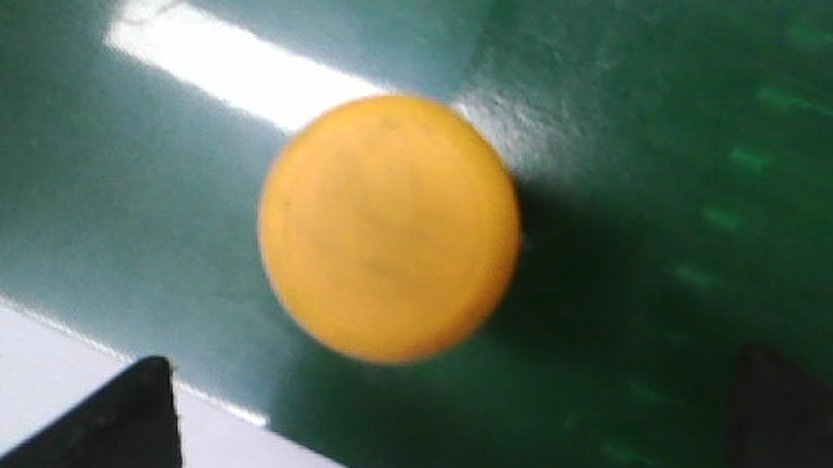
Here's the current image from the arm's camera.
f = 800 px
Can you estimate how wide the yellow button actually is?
4.0 cm

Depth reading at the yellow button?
11.9 cm

